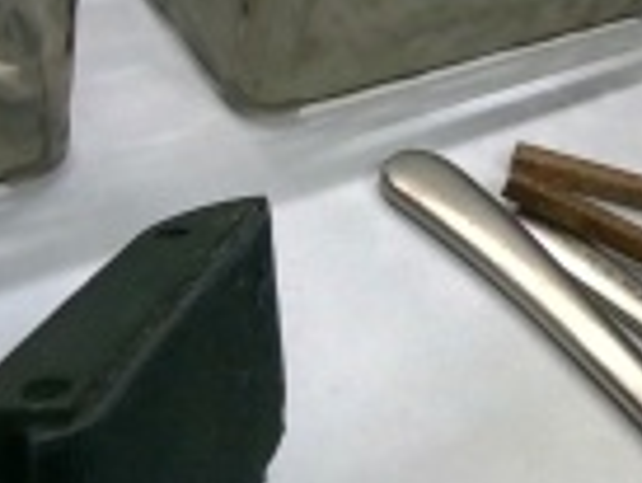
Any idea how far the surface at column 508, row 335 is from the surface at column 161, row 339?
about 0.145 meters
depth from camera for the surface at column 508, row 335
about 0.213 meters
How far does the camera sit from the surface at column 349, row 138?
about 0.244 meters
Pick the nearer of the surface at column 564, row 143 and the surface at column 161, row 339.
the surface at column 161, row 339
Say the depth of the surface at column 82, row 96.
about 0.238 meters
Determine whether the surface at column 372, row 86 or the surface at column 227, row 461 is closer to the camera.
the surface at column 227, row 461
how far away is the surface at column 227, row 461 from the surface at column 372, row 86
about 0.172 meters
